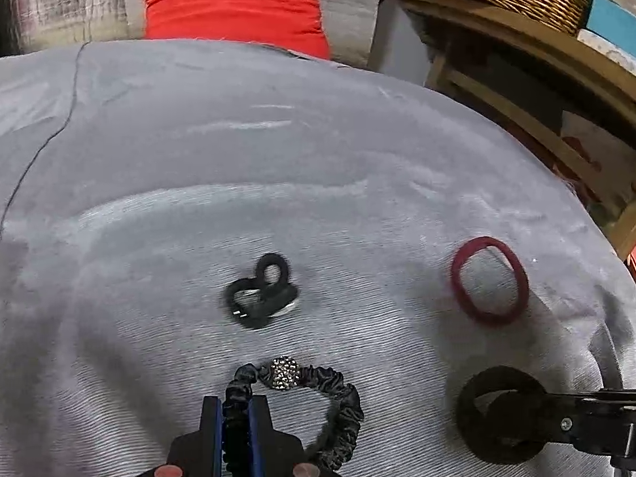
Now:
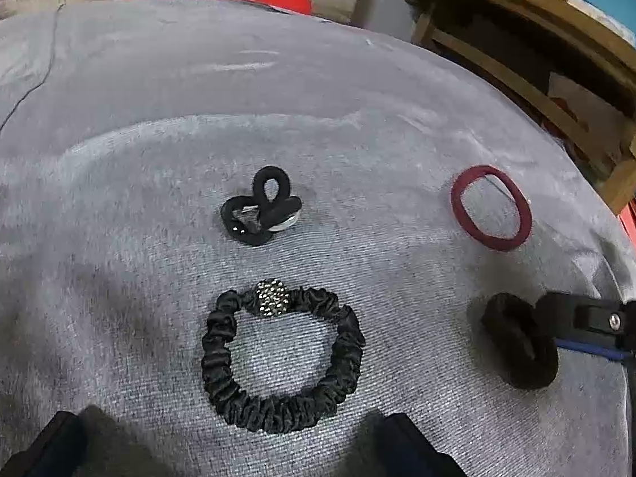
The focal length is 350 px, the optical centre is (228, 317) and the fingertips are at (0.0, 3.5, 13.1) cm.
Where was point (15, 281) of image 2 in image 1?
[34, 344]
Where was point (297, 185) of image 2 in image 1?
[298, 265]
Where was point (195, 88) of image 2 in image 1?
[210, 149]
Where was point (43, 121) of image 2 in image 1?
[63, 174]
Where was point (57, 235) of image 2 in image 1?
[73, 302]
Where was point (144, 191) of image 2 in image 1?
[155, 265]
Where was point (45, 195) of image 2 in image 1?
[63, 259]
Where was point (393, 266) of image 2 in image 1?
[384, 350]
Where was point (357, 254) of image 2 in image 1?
[351, 338]
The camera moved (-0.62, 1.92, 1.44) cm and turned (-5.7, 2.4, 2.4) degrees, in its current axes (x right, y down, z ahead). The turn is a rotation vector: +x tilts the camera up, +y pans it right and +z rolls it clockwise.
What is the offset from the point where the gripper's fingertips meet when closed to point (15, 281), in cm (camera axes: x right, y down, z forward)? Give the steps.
In image 1: (34, 344)
Lens distortion: too large to triangulate
Depth ≈ 13.8 cm
Right of the camera ≈ -9.8 cm
Down from the camera ≈ -1.7 cm
Offset = (right, down, depth) - fingertips = (-9.8, -1.7, 13.8) - (0.0, 3.5, 13.1) = (-9.8, -5.2, 0.7) cm
Would closing now pinch that exact spot? no
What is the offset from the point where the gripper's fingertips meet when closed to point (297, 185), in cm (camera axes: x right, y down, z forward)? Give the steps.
In image 1: (298, 265)
Lens distortion: too large to triangulate
Depth ≈ 16.3 cm
Right of the camera ≈ 3.4 cm
Down from the camera ≈ -6.6 cm
Offset = (right, down, depth) - fingertips = (3.4, -6.6, 16.3) - (0.0, 3.5, 13.1) = (3.4, -10.1, 3.2) cm
Would closing now pinch that exact spot? no
